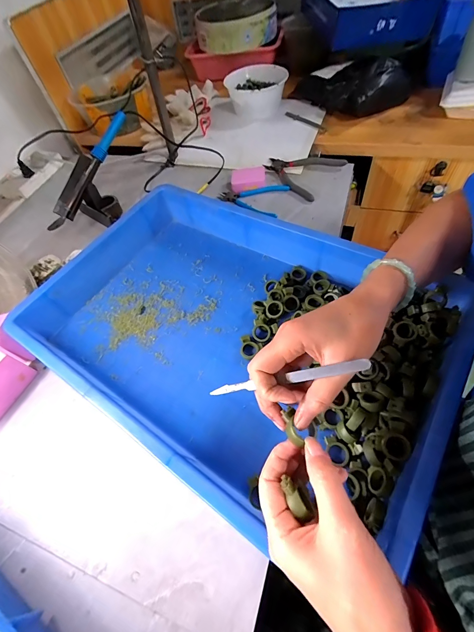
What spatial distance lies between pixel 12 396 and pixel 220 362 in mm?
321

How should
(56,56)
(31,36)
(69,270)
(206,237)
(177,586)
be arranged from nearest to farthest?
1. (177,586)
2. (69,270)
3. (206,237)
4. (31,36)
5. (56,56)

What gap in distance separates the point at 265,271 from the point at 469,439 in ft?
1.141

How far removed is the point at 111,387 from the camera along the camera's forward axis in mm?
426

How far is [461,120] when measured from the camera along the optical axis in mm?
677

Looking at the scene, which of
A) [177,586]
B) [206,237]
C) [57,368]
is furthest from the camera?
[206,237]

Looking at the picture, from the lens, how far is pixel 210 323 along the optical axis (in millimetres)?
463

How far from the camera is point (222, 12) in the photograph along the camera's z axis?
1049 mm

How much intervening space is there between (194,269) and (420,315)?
0.361 metres

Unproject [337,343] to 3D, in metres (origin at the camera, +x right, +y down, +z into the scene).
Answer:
(0.080, 0.022, 0.234)

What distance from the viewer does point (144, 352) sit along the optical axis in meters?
0.454

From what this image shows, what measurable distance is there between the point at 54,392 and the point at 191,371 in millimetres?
224

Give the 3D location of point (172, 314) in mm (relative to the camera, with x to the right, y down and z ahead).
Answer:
(-108, -3, 486)

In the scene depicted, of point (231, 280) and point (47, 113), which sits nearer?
point (231, 280)

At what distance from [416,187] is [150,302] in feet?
2.341

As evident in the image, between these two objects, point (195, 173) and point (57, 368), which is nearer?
point (57, 368)

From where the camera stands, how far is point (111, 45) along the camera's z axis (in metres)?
1.037

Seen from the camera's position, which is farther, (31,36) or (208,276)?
(31,36)

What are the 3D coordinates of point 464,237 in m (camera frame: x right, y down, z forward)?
(0.229, -0.079, 0.293)

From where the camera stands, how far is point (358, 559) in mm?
181

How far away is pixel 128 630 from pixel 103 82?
1254mm

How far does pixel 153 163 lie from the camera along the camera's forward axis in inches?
31.49

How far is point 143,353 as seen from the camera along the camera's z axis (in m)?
0.453
